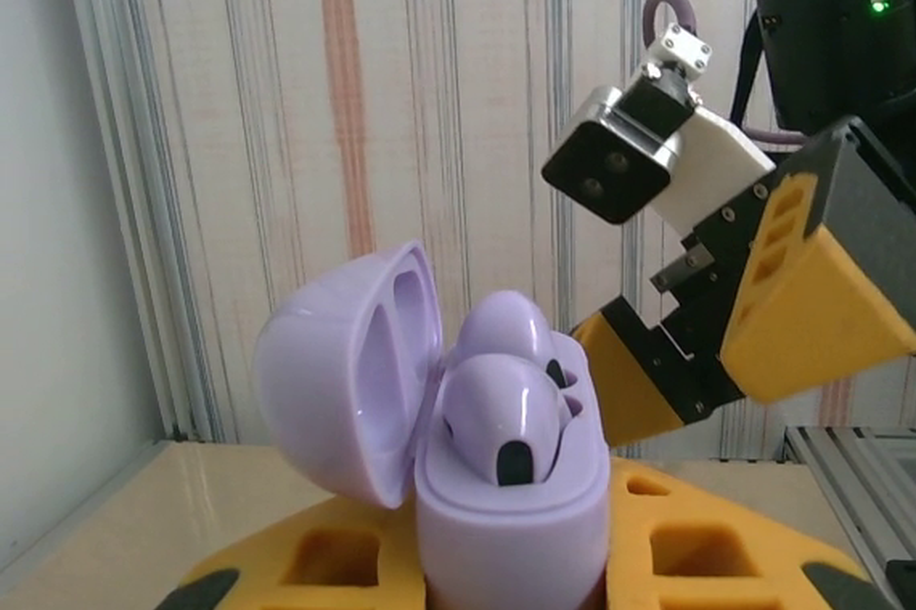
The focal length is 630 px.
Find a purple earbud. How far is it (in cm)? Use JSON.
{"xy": [502, 403], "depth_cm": 6.0}
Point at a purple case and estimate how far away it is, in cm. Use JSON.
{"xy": [370, 307], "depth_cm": 6.4}
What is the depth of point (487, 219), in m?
0.685
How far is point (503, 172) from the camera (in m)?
0.669
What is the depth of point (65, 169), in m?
0.685
